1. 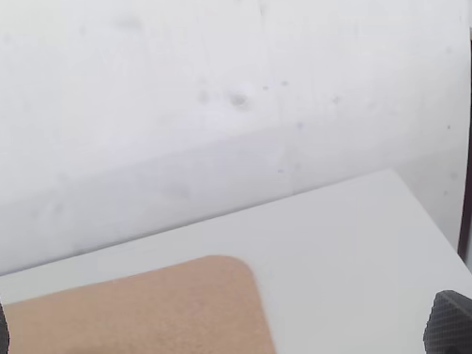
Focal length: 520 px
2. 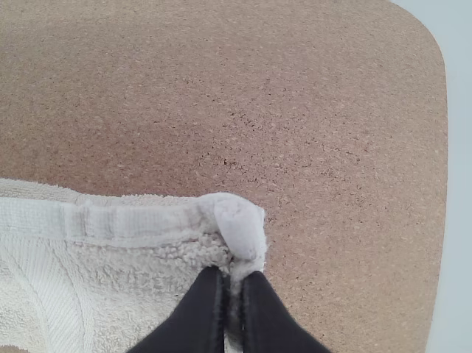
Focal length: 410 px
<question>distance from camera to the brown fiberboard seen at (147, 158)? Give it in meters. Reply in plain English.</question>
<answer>The brown fiberboard seen at (147, 158) sits about 0.198 m away.</answer>
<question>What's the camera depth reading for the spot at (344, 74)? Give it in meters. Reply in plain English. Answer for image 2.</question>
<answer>Around 0.218 m.</answer>
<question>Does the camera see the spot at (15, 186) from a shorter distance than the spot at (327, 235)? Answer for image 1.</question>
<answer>No</answer>
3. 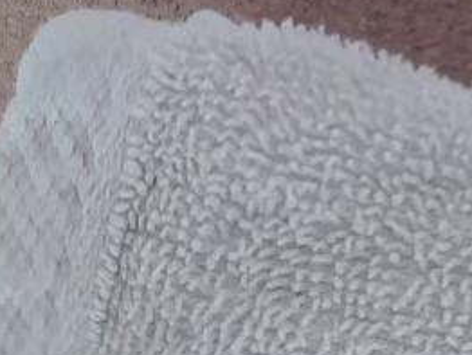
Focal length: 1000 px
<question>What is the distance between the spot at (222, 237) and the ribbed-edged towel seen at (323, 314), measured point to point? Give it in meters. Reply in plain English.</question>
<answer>I'd say 0.016 m.</answer>
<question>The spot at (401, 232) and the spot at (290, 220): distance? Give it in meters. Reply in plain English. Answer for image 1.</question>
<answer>Roughly 0.113 m.</answer>
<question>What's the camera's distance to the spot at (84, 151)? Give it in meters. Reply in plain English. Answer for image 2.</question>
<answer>0.196 m, roughly.</answer>
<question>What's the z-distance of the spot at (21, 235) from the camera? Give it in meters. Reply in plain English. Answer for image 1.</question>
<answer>About 0.822 m.</answer>
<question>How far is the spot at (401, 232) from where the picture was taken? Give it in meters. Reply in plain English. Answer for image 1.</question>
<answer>Estimated at 0.464 m.</answer>
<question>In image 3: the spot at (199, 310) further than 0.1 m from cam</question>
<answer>Yes</answer>
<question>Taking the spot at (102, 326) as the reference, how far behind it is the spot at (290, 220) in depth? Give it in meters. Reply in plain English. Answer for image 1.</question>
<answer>0.077 m farther.</answer>
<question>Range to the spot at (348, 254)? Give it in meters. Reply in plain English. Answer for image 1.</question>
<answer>About 0.456 m from the camera.</answer>
